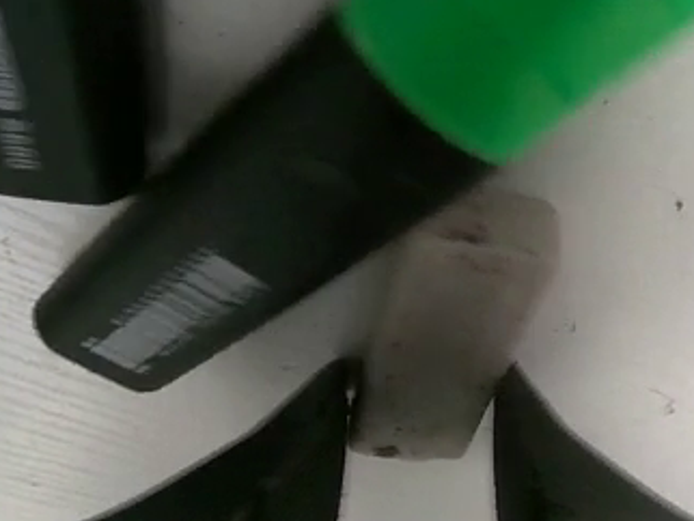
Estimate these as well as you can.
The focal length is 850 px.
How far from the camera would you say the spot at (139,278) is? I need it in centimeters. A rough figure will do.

12 cm

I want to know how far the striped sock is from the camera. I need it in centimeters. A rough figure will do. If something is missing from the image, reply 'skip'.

skip

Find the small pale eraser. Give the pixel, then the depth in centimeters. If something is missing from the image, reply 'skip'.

(460,291), 12 cm

